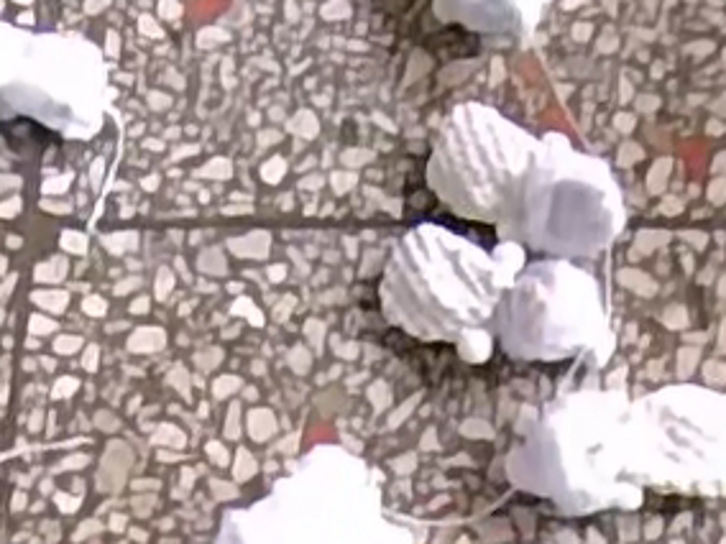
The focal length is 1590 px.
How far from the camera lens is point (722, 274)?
2.115ft

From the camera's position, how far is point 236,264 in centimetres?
65.5

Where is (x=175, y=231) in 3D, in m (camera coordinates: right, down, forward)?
(-0.078, -0.017, 0.662)

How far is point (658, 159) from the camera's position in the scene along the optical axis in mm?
663

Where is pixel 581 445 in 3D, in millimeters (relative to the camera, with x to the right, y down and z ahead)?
(80, 64, 586)

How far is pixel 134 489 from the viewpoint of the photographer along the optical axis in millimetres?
626

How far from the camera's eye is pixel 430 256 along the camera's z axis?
2.052ft

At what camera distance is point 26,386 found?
642 millimetres

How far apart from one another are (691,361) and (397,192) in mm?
138

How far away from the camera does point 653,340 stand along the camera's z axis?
635 millimetres

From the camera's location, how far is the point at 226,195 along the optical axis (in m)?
0.666

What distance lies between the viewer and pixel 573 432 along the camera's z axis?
588mm

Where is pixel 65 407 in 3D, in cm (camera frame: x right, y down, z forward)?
(-11.9, 5.4, 63.8)
